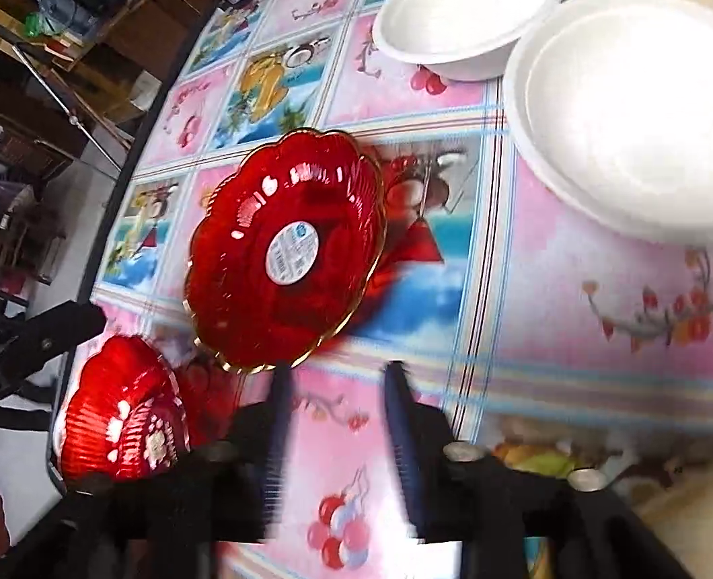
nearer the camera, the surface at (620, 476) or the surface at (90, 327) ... the surface at (620, 476)
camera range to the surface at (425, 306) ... 220mm
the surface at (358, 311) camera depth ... 240mm
